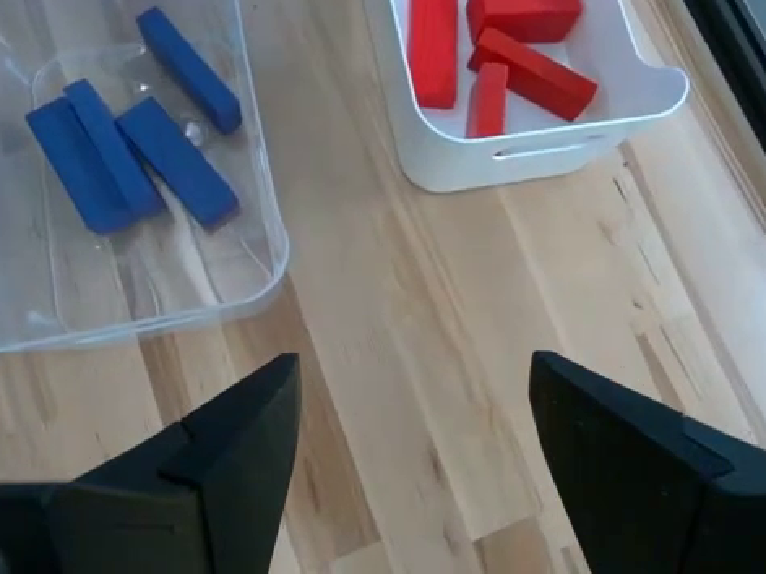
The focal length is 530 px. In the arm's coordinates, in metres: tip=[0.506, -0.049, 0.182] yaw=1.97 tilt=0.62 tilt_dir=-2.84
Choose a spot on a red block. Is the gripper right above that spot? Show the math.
Red block: pixel (559, 88)
Where the gripper would land: (370, 403)
Offset right in the image ≈ 0.108 m
Offset up in the image ≈ 0.180 m
Image right, in the arm's axes = (cos(yaw), sin(yaw)) = (cos(1.97), sin(1.97)) = (-0.389, 0.921)
Image up, in the arm's axes = (-sin(yaw), cos(yaw)) = (-0.921, -0.389)
Move = offset right × image right + offset up × image up = 0.108 × (-0.389, 0.921) + 0.180 × (-0.921, -0.389) = (-0.208, 0.029) m
Goal = tip + move = (0.506, -0.049) + (-0.208, 0.029) = (0.298, -0.020) m
Distance to move = √((-0.208)² + 0.029²) = 0.210 m
Lined up (within 0.02 m)? 0.210 ≥ 0.02, so no
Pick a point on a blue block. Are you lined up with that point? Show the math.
Blue block: pixel (205, 193)
Where the gripper would land: (370, 403)
Offset right in the image ≈ -0.092 m
Offset up in the image ≈ 0.109 m
Image right, in the arm's axes = (cos(yaw), sin(yaw)) = (cos(1.97), sin(1.97)) = (-0.389, 0.921)
Image up, in the arm's axes = (-sin(yaw), cos(yaw)) = (-0.921, -0.389)
Move = offset right × image right + offset up × image up = -0.092 × (-0.389, 0.921) + 0.109 × (-0.921, -0.389) = (-0.065, -0.127) m
Goal = tip + move = (0.506, -0.049) + (-0.065, -0.127) = (0.441, -0.176) m
Distance to move = √((-0.065)² + (-0.127)²) = 0.143 m
Lined up (within 0.02 m)? 0.143 ≥ 0.02, so no
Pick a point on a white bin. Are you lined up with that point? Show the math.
White bin: pixel (547, 145)
Where the gripper would land: (370, 403)
Offset right in the image ≈ 0.085 m
Offset up in the image ≈ 0.124 m
Image right, in the arm's axes = (cos(yaw), sin(yaw)) = (cos(1.97), sin(1.97)) = (-0.389, 0.921)
Image up, in the arm's axes = (-sin(yaw), cos(yaw)) = (-0.921, -0.389)
Move = offset right × image right + offset up × image up = 0.085 × (-0.389, 0.921) + 0.124 × (-0.921, -0.389) = (-0.147, 0.030) m
Goal = tip + move = (0.506, -0.049) + (-0.147, 0.030) = (0.359, -0.019) m
Distance to move = √((-0.147)² + 0.030²) = 0.150 m
Lined up (within 0.02 m)? 0.150 ≥ 0.02, so no
